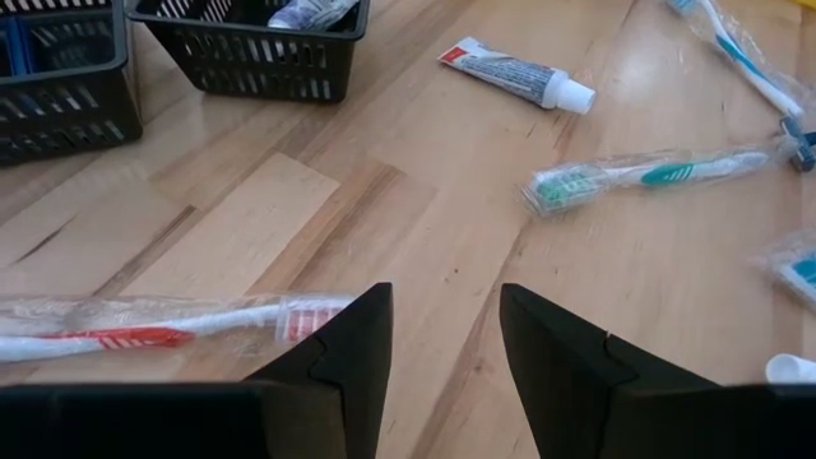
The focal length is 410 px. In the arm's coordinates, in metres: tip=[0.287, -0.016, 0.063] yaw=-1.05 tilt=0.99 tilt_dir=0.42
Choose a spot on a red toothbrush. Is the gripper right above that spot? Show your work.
Red toothbrush: pixel (165, 324)
Going straight down, the gripper lands at: (413, 383)
Offset right in the image ≈ -0.097 m
Offset up in the image ≈ 0.015 m
Image right, in the arm's axes = (cos(yaw), sin(yaw)) = (cos(-1.05), sin(-1.05)) = (0.498, -0.867)
Image up, in the arm's axes = (-sin(yaw), cos(yaw)) = (0.867, 0.498)
Move = offset right * image right + offset up * image up = -0.097 * (0.498, -0.867) + 0.015 * (0.867, 0.498) = (-0.035, 0.092) m
Goal = tip + move = (0.287, -0.016) + (-0.035, 0.092) = (0.252, 0.076) m
Distance to move = sqrt((-0.035)^2 + 0.092^2) = 0.098 m
Lined up (within 0.02 m)? 0.098 >= 0.02, so no
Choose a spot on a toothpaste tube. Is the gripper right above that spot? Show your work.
Toothpaste tube: pixel (515, 78)
Going straight down, the gripper lands at: (413, 383)
Offset right in the image ≈ 0.062 m
Offset up in the image ≈ 0.181 m
Image right, in the arm's axes = (cos(yaw), sin(yaw)) = (cos(-1.05), sin(-1.05)) = (0.498, -0.867)
Image up, in the arm's axes = (-sin(yaw), cos(yaw)) = (0.867, 0.498)
Move = offset right * image right + offset up * image up = 0.062 * (0.498, -0.867) + 0.181 * (0.867, 0.498) = (0.188, 0.036) m
Goal = tip + move = (0.287, -0.016) + (0.188, 0.036) = (0.475, 0.020) m
Distance to move = sqrt(0.188^2 + 0.036^2) = 0.191 m
Lined up (within 0.02 m)? 0.191 >= 0.02, so no
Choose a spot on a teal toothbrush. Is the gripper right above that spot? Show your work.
Teal toothbrush: pixel (636, 177)
Going straight down, the gripper lands at: (413, 383)
Offset right in the image ≈ 0.123 m
Offset up in the image ≈ 0.110 m
Image right, in the arm's axes = (cos(yaw), sin(yaw)) = (cos(-1.05), sin(-1.05)) = (0.498, -0.867)
Image up, in the arm's axes = (-sin(yaw), cos(yaw)) = (0.867, 0.498)
Move = offset right * image right + offset up * image up = 0.123 * (0.498, -0.867) + 0.110 * (0.867, 0.498) = (0.157, -0.052) m
Goal = tip + move = (0.287, -0.016) + (0.157, -0.052) = (0.444, -0.068) m
Distance to move = sqrt(0.157^2 + (-0.052)^2) = 0.165 m
Lined up (within 0.02 m)? 0.165 >= 0.02, so no
